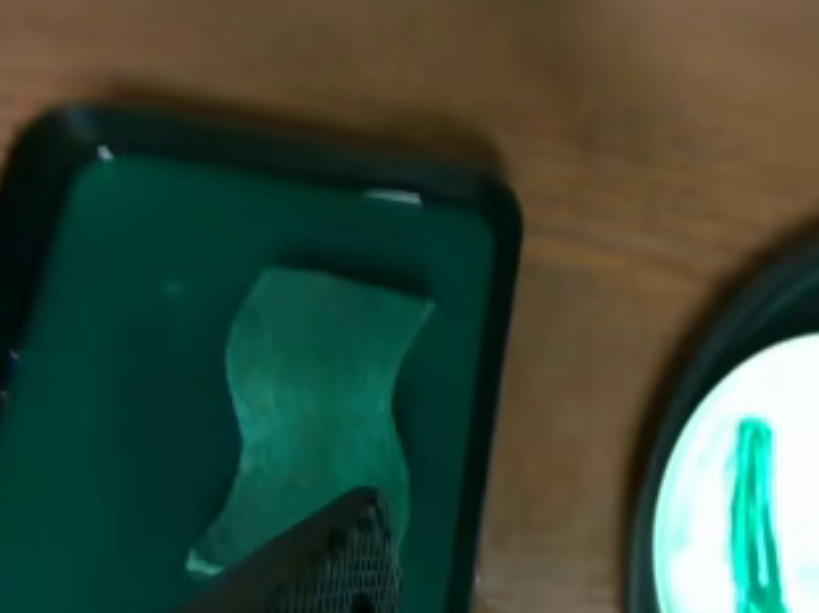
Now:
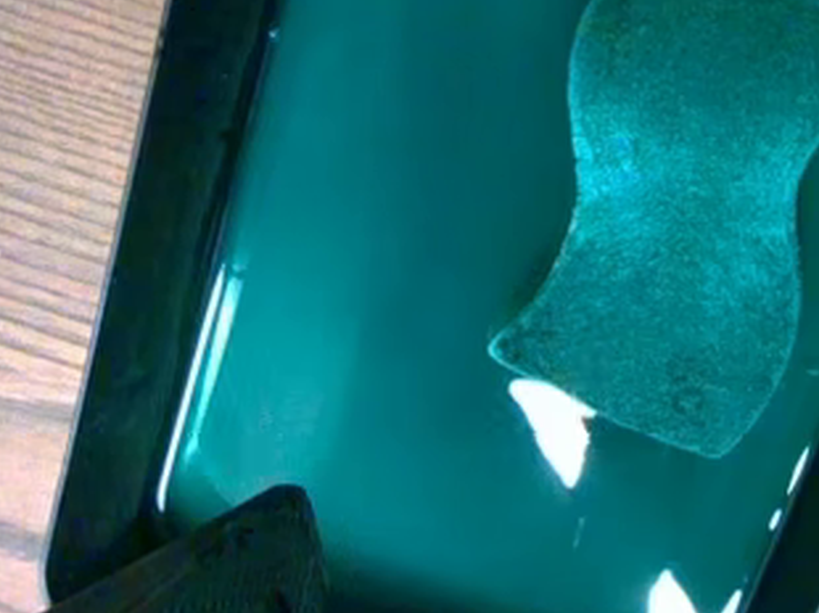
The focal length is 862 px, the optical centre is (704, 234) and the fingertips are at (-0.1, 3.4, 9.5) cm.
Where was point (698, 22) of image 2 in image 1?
[303, 316]
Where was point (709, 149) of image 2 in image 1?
[324, 389]
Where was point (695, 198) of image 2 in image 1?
[321, 421]
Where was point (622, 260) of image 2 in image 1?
[279, 473]
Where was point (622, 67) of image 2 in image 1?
[260, 354]
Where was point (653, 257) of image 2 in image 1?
[300, 465]
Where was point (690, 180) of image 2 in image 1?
[316, 411]
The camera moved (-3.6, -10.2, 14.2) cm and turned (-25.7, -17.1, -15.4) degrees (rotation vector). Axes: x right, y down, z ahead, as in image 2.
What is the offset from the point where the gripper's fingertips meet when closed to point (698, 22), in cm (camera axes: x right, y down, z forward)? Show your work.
Match in image 1: (303, 316)
Lens distortion: small
Corrected for the turn = (303, 316) rotated by (25.7, 17.1, 15.4) degrees = (612, -150)
Parallax in y = -150 - 22 = -172 px
Pixels from centre = -150 - 234 = -384 px
Depth = (focal length * move down - pixels from centre * move ahead) / parallax = (862 * (-10.2) - (-384) * 14.2) / (-172) = (-8792.4 - (-5452.8)) / (-172) = -3339.6 / (-172) = 19.4 cm
Right of the camera = (x - centre x) * depth / focal length = (698 - 704) * 19.4 / 862 = -0.1 cm
Down from the camera = (y - centre y) * depth / focal length = (22 - 234) * 19.4 / 862 = -4.8 cm
From the fingertips = (right, down, depth) - fingertips = (-0.1, -4.8, 19.4) - (-0.1, 3.4, 9.5) = (0.0, -8.2, 9.9) cm
Between the fingers? no
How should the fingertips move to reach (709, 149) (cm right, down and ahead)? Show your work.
Match in image 1: (324, 389)
Lens distortion: small
Corrected for the turn = (324, 389) rotated by (25.7, 17.1, 15.4) degrees = (620, -70)
Parallax in y = -70 - 149 = -219 px
Pixels from centre = -70 - 234 = -304 px
Depth = (focal length * move down - pixels from centre * move ahead) / parallax = (862 * (-10.2) - (-304) * 14.2) / (-219) = (-8792.4 - (-4316.8)) / (-219) = -4475.6 / (-219) = 20.4 cm
Right of the camera = (x - centre x) * depth / focal length = (709 - 704) * 20.4 / 862 = 0.1 cm
Down from the camera = (y - centre y) * depth / focal length = (149 - 234) * 20.4 / 862 = -2.0 cm
From the fingertips = (right, down, depth) - fingertips = (0.1, -2.0, 20.4) - (-0.1, 3.4, 9.5) = (0.2, -5.4, 10.9) cm
Between the fingers? no
